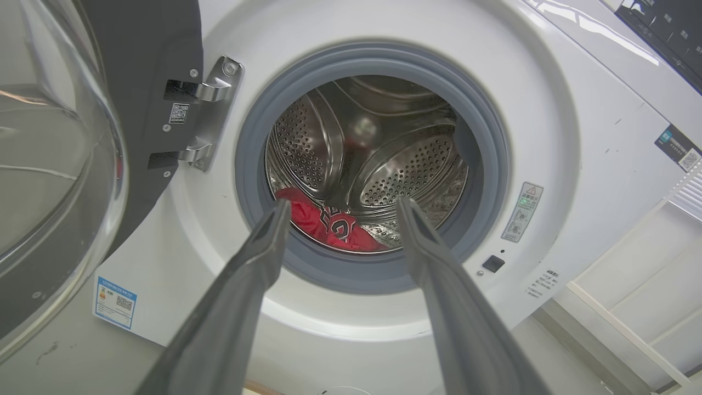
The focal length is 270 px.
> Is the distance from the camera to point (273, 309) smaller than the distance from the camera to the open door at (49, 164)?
No.
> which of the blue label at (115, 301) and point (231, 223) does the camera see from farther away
The blue label at (115, 301).
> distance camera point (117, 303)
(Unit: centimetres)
Roughly 44.6 cm.
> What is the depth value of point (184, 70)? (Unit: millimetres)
Roughly 233 mm.
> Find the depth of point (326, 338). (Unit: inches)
Roughly 17.3 in.
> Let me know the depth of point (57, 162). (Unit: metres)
Roughly 0.189 m.
